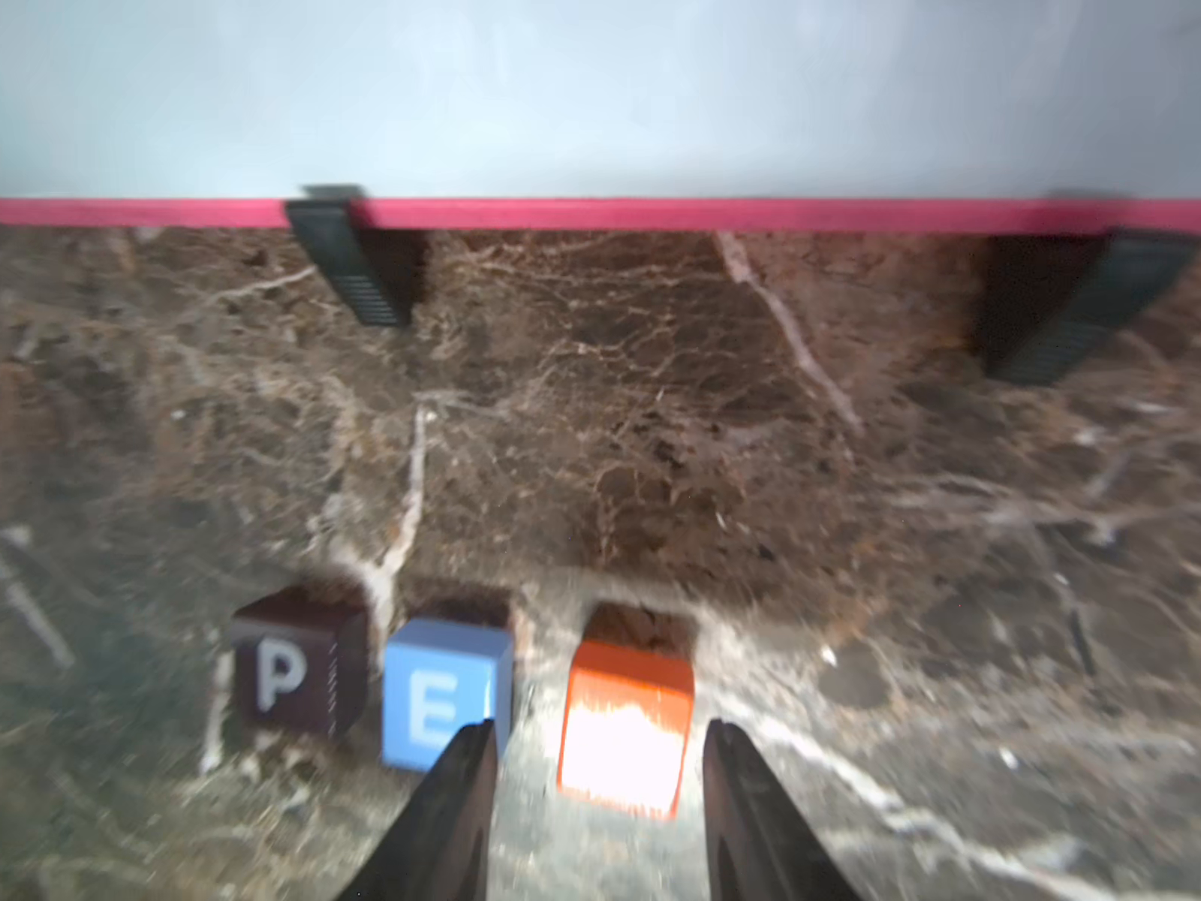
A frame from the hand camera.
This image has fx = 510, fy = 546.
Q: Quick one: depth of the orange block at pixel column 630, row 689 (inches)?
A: That's 4.6in.
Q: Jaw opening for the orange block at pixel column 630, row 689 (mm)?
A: It's about 28mm across.
